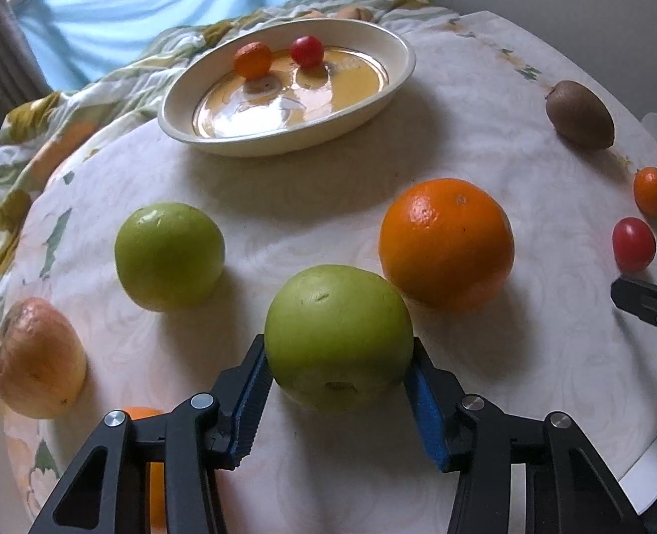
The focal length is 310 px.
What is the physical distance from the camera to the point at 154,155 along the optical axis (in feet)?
0.709

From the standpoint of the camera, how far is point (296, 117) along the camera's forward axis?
0.647ft

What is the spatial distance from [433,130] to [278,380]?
17.7 cm

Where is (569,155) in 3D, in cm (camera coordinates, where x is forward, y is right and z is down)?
(16.4, 17.5, -8.1)

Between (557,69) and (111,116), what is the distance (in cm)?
93.9

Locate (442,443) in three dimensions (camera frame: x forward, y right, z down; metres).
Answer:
(0.065, 0.028, 0.044)

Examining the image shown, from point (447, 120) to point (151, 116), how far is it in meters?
0.632

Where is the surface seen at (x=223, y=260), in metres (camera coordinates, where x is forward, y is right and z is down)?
(0.144, -0.051, -0.003)

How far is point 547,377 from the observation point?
0.358ft

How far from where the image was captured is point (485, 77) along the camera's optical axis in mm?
212

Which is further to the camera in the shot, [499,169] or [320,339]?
[499,169]

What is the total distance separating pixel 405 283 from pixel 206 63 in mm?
269

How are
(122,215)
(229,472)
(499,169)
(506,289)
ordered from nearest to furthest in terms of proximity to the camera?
1. (229,472)
2. (506,289)
3. (499,169)
4. (122,215)

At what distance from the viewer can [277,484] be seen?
0.107 metres

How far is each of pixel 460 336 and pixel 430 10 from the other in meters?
1.014

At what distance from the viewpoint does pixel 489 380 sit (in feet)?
0.376

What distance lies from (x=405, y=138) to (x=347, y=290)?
5.26 inches

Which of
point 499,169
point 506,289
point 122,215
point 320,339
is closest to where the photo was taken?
point 320,339

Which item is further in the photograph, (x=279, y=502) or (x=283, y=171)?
(x=283, y=171)

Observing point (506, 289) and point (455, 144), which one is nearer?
point (506, 289)

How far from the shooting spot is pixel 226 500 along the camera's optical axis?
105 millimetres

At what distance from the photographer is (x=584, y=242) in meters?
0.134

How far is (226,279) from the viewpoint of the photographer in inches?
6.07
